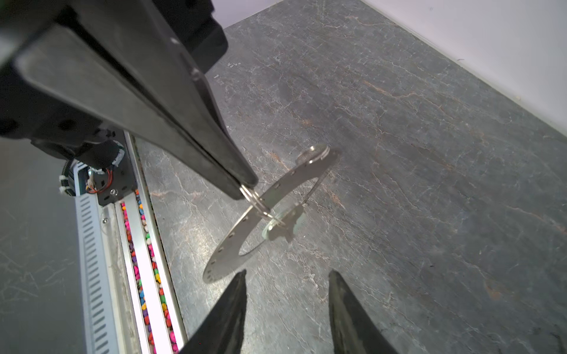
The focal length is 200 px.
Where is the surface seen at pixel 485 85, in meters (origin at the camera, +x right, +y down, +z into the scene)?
(0.417, -0.166, 0.417)

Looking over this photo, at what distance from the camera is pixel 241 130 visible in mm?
431

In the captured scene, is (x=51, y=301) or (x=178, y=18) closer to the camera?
(x=178, y=18)

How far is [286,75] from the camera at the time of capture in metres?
0.49

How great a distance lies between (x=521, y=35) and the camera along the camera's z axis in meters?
0.37

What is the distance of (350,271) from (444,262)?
138 millimetres

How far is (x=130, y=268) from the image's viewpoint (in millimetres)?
338

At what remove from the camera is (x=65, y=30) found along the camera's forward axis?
0.06 meters

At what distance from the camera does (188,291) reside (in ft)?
1.02

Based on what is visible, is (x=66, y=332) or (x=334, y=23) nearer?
(x=66, y=332)

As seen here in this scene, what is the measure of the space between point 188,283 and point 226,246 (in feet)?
0.87

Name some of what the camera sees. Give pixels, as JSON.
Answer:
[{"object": "split ring", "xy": [256, 199]}, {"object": "keyring", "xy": [226, 245]}]

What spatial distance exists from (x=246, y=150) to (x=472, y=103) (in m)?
0.46

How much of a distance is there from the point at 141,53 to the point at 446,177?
0.43m

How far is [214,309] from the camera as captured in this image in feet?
0.23

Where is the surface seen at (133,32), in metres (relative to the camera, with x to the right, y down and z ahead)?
(-0.051, -0.043, 0.066)

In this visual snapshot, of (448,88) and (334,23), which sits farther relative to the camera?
(334,23)

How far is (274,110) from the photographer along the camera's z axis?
0.45 m
